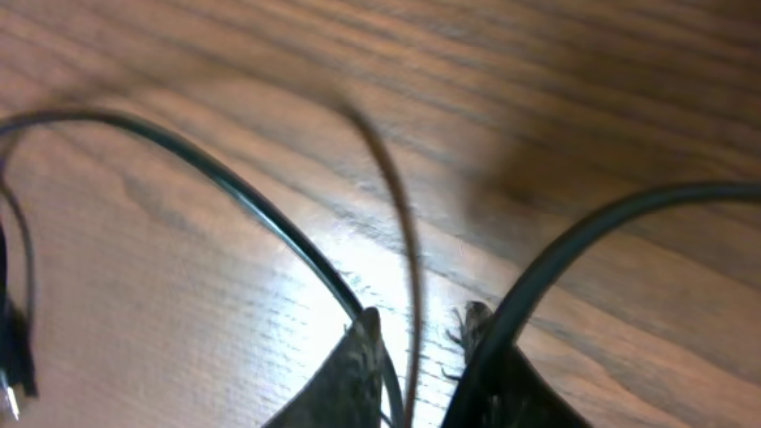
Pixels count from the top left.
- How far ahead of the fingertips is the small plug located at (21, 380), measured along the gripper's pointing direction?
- 6.0 cm
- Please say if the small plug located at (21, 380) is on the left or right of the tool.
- left
